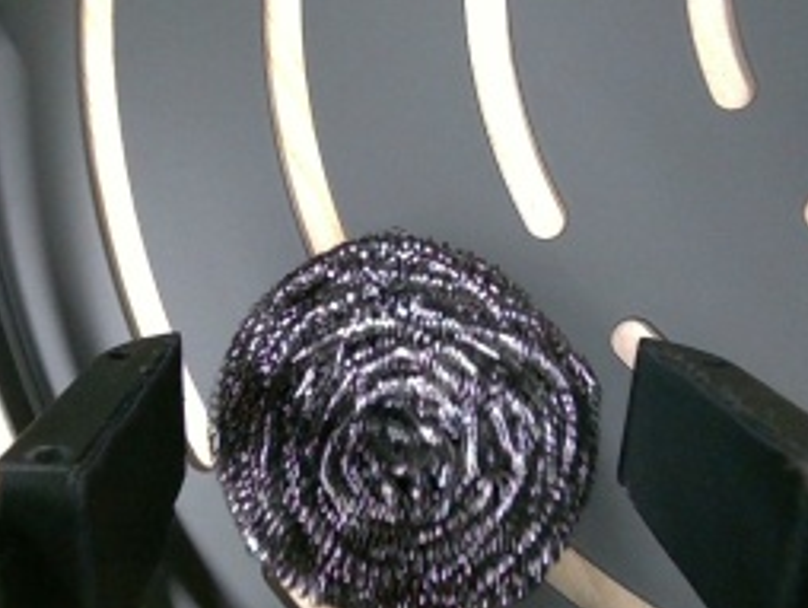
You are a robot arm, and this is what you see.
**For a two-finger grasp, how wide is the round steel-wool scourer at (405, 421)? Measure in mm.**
54mm

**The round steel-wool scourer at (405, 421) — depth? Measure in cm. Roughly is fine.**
10cm

